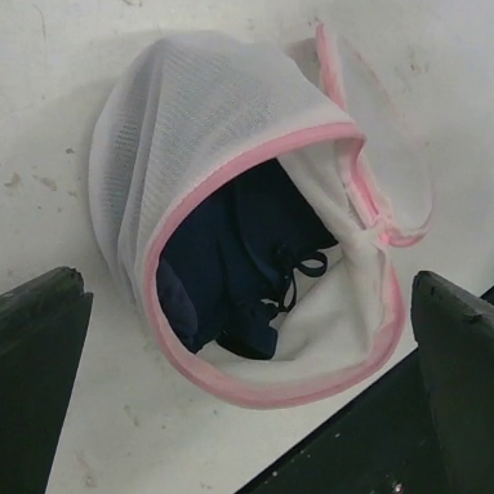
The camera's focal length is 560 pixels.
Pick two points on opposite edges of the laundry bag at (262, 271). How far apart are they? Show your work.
Physical span ~ 15.1 cm
Opposite edges: (253, 44), (268, 406)
Span in the image = sqrt((268 - 253)**2 + (406 - 44)**2) = 362 px
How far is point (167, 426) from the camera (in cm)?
31.4
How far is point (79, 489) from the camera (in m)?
0.28
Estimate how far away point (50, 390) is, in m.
0.12
